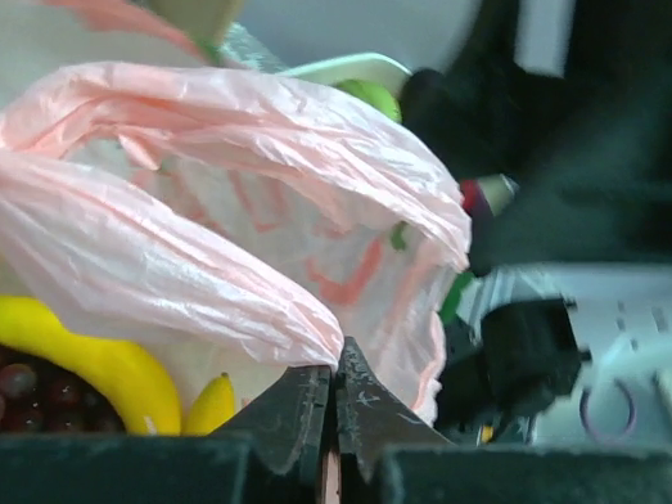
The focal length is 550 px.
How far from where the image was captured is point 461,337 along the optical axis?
570 mm

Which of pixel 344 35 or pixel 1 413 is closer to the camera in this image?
pixel 1 413

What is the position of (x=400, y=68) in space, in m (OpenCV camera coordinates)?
(0.078, -0.220, 0.675)

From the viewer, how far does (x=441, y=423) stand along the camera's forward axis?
1.689 feet

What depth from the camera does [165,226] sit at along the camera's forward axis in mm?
127

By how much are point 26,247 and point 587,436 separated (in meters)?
0.66

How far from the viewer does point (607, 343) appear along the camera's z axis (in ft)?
1.37

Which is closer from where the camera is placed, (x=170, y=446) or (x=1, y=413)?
(x=170, y=446)

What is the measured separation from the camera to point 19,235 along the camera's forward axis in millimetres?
129

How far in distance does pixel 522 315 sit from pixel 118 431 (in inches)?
12.27

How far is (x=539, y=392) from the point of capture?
0.43 meters

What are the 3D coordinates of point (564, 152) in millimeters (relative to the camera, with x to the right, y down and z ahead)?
(66, -29, 160)

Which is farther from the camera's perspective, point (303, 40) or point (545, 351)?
point (303, 40)

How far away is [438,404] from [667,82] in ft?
1.34

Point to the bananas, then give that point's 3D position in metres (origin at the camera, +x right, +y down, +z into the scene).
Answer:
(81,350), at (-0.146, 0.057, 0.314)

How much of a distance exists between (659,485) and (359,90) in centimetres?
47.2

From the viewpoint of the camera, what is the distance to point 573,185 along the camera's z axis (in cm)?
16.3

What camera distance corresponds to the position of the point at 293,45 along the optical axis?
0.73 m
